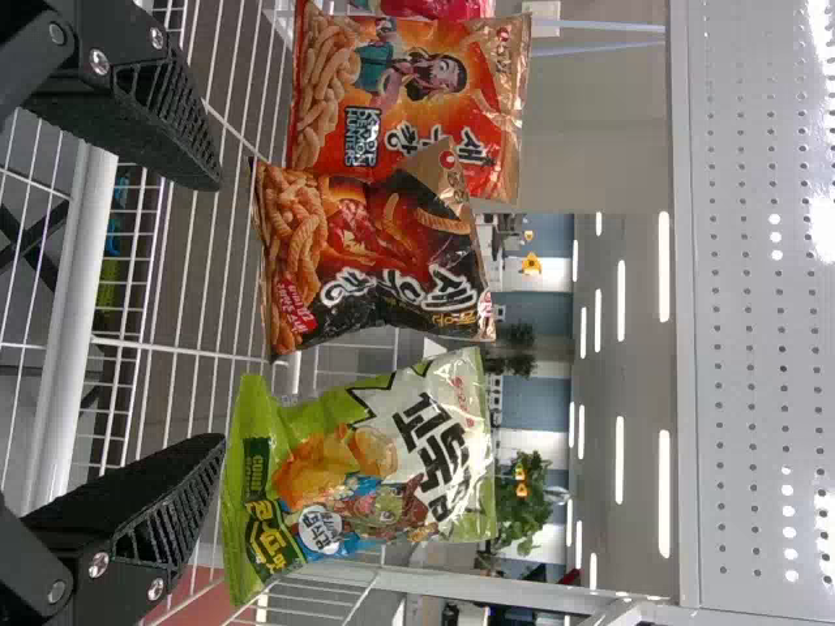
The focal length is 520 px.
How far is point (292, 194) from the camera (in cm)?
40.8
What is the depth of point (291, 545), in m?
0.377
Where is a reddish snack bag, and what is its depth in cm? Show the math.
Position in the image: (360, 254)
Edges: (264, 262), (477, 238)
Size in pixels = √((477 − 264)² + (262 − 238)²) = 214 px
Physical size ≈ 17.0 cm
Distance = focal length × physical size / size in pixels = 520 × 17.0 / 214 = 41.3 cm
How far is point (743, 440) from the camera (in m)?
0.414
